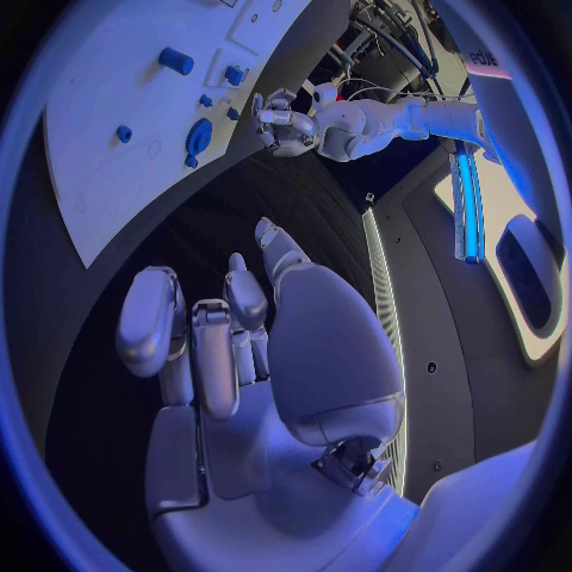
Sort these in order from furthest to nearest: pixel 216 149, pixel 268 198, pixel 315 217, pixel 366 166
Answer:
pixel 366 166 → pixel 315 217 → pixel 268 198 → pixel 216 149

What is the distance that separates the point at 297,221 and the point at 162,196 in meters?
1.014

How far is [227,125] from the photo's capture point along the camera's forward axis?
284 millimetres

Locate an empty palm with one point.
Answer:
(240, 452)

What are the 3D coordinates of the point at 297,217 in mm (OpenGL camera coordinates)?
(120, 417, -1184)

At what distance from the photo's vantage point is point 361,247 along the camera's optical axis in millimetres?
1936

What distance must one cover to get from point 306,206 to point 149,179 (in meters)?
1.336

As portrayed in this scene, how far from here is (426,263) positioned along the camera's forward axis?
127.6cm

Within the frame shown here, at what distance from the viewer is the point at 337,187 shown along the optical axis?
2366 mm

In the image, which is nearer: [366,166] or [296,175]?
[296,175]

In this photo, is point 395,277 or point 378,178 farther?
point 378,178

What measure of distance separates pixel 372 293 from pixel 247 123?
68.51 inches

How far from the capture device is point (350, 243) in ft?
5.634

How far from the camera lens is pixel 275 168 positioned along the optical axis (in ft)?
4.209

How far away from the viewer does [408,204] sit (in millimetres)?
1800

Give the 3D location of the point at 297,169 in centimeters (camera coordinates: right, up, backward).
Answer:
(17.4, 102.3, -159.8)

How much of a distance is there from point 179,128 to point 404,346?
1.711 m

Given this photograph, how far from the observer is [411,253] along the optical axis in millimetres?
1481
